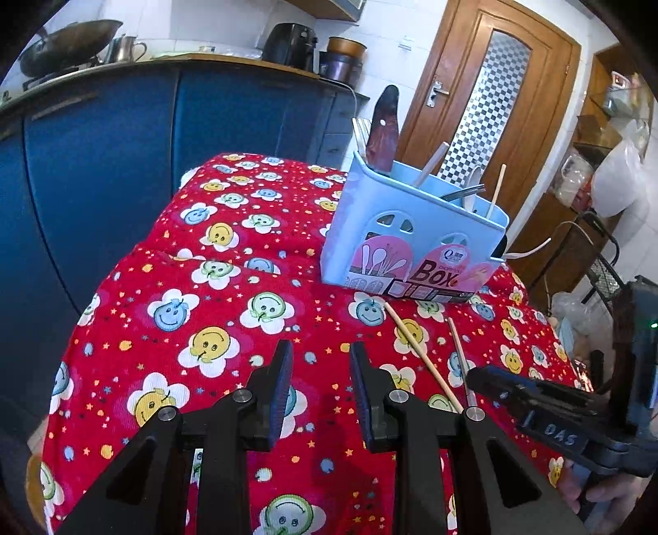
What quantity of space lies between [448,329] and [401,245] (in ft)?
0.33

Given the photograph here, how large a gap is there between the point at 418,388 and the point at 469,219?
14.0 centimetres

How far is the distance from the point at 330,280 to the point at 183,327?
0.445 ft

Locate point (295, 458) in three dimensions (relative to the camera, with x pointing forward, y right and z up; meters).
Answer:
(0.117, -0.016, -0.099)

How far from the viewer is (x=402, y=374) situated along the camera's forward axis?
178 millimetres

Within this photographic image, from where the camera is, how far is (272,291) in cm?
20.3

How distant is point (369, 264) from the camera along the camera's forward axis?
0.21 metres

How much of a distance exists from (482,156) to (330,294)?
150.0 centimetres

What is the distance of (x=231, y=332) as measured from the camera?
0.17 meters

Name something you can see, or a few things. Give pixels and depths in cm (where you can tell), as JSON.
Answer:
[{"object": "light blue utensil box", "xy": [411, 243], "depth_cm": 19.6}, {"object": "white plastic utensil", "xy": [521, 255]}, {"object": "wooden door", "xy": [494, 102], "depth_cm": 91.9}, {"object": "table", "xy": [165, 371], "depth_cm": 13.0}]

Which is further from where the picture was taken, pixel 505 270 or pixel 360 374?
pixel 505 270

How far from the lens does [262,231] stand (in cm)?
26.1

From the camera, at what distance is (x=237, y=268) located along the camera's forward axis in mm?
212

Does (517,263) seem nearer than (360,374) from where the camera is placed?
No

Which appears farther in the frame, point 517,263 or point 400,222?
point 517,263

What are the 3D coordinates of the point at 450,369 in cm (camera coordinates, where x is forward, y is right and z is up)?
(18.9, 10.9, -7.5)

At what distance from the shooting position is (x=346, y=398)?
0.15 m

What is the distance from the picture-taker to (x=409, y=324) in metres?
0.22
